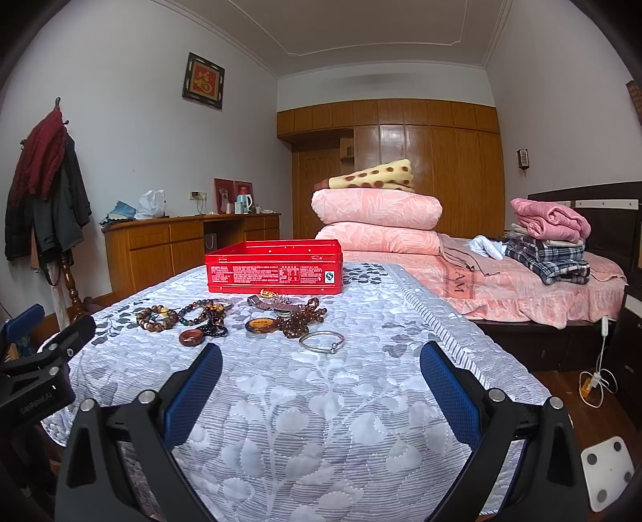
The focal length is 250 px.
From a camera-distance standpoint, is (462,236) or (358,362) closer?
(358,362)

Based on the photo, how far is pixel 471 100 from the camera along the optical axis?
8.435 ft

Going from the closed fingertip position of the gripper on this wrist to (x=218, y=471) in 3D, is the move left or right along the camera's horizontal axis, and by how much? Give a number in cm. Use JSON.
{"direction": "left", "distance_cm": 6.1}

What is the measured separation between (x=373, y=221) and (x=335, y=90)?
3.470m

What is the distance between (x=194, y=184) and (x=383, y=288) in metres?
2.551

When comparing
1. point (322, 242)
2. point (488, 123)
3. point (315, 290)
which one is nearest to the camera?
point (315, 290)

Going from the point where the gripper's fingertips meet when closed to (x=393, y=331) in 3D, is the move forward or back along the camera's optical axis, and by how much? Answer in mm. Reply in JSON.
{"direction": "forward", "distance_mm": 132}

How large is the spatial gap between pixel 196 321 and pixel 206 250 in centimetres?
197.7

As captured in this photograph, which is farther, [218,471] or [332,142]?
[332,142]

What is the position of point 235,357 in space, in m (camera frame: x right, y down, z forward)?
(-0.080, 0.079, 0.213)

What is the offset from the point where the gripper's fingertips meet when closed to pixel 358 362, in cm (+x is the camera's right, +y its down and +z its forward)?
(3.2, 4.1, 7.5)

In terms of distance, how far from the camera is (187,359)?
0.200m

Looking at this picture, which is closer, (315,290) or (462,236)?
(315,290)

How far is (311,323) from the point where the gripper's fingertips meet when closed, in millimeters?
165

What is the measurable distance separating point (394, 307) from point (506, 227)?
360.6 centimetres

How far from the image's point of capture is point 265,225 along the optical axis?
289.2 cm

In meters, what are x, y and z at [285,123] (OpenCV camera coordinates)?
(-0.604, -2.559, 3.633)

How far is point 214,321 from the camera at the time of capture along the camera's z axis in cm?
27.8

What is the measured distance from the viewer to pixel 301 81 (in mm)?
3368

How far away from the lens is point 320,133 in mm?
3577

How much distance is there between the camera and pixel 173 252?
164.5 centimetres

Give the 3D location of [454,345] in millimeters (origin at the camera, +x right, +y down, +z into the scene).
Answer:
(135, 72, 217)

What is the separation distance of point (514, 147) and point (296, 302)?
11.826 ft

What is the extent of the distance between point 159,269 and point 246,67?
3.256 meters

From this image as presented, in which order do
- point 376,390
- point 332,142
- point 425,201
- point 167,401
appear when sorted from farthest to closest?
point 332,142
point 425,201
point 376,390
point 167,401

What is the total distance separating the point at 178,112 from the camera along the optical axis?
72.17 inches

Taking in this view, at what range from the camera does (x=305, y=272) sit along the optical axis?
399 millimetres
